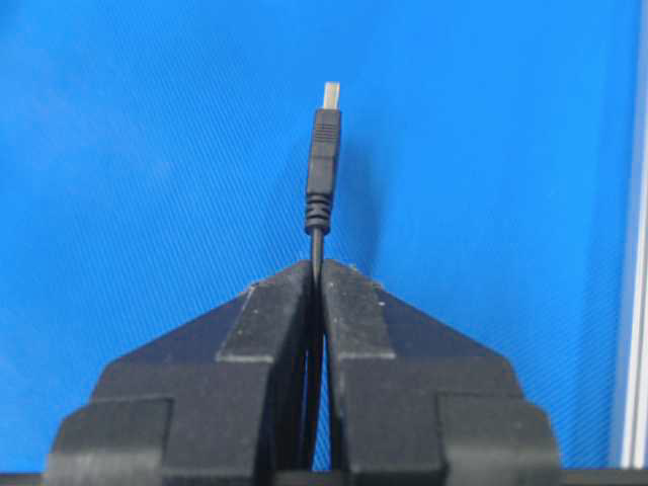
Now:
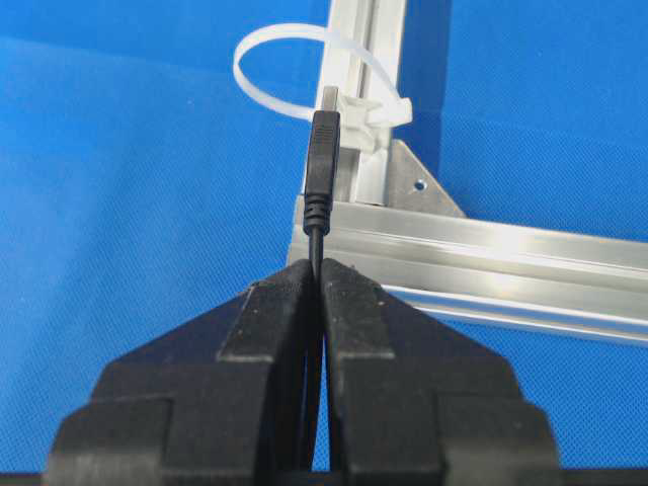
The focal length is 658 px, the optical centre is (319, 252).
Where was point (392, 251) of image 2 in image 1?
out of view
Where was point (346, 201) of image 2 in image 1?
out of view
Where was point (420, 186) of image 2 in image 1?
out of view
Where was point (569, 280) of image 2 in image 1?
out of view
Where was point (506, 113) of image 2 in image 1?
out of view
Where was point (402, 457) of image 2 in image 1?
on the gripper
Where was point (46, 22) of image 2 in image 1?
out of view
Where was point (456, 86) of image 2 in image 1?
out of view
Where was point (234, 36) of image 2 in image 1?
out of view
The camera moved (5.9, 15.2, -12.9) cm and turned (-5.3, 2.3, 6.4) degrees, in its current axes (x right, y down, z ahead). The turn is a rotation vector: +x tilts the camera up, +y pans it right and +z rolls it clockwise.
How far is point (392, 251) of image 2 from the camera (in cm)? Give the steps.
In image 1: out of view, so can't triangulate
Estimated depth ≈ 22.0 cm
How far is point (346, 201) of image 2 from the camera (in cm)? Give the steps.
In image 1: out of view, so can't triangulate
Estimated depth ≈ 22.7 cm
